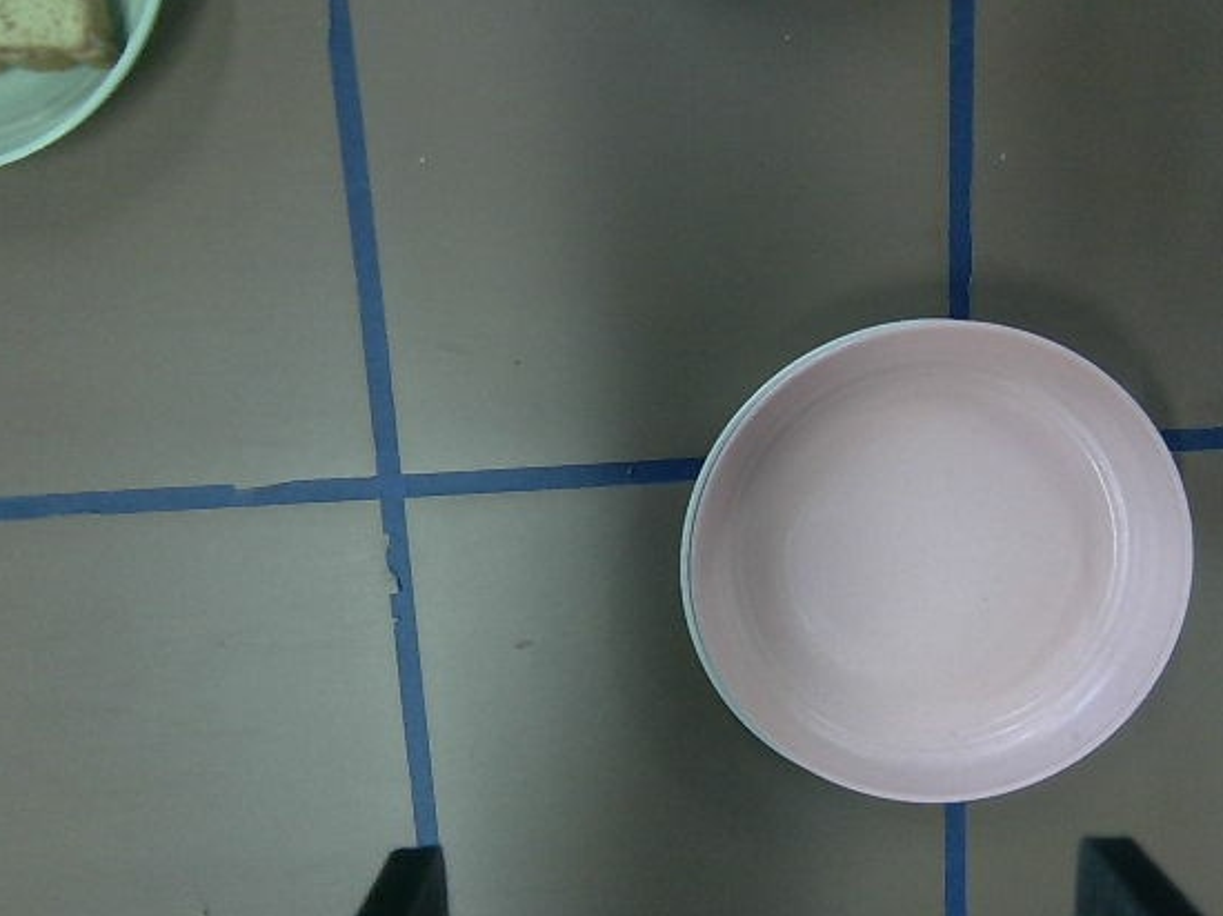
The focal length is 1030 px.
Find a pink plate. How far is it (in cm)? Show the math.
Location: (939, 563)
Edges: (683, 561), (1190, 561)
Size in pixels = 1190 - 683 = 507 px
Real size ≈ 21.9 cm
Distance from the camera = focal length × real size / size in pixels = 1030 × 21.9 / 507 = 44.5 cm
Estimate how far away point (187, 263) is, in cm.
41.5
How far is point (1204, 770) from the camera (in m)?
0.478
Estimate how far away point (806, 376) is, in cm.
40.7
